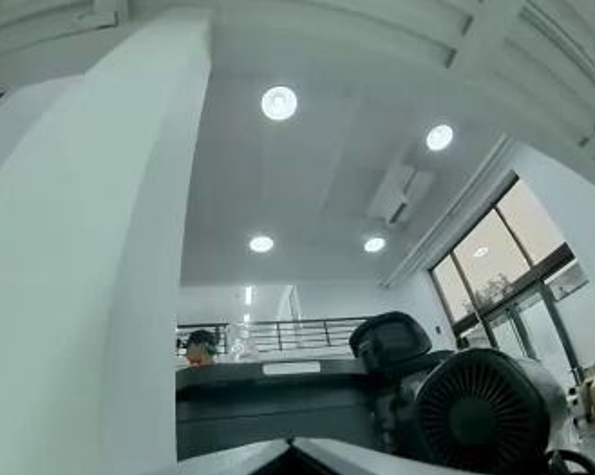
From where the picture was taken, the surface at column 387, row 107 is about 446.0 centimetres away.
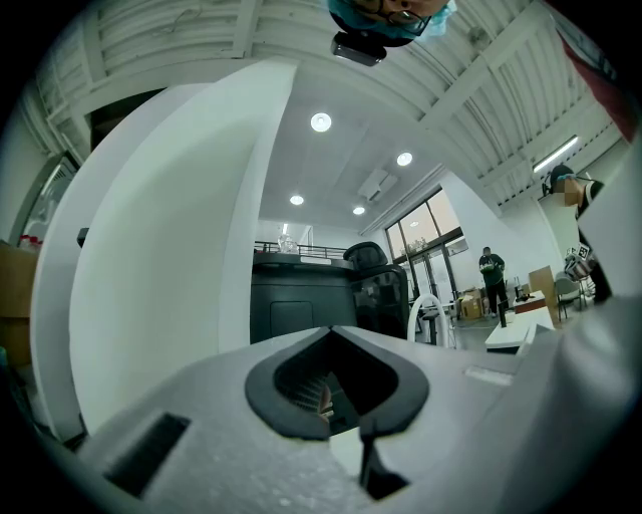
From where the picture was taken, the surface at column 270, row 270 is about 53.9 centimetres away.
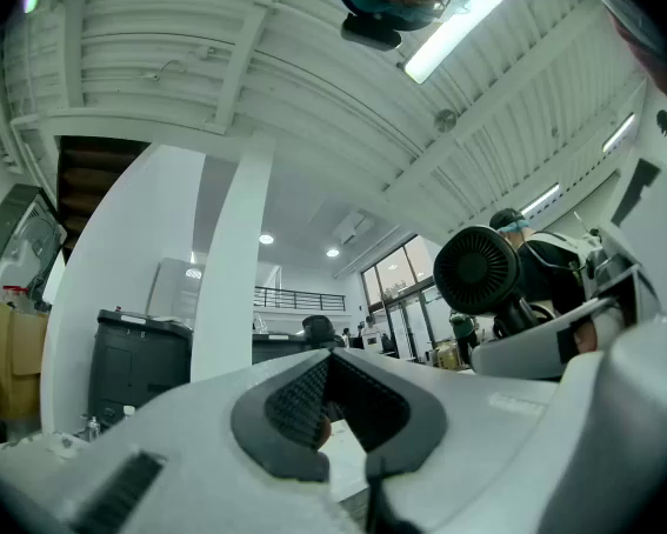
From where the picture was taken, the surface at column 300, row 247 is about 668.3 centimetres away.
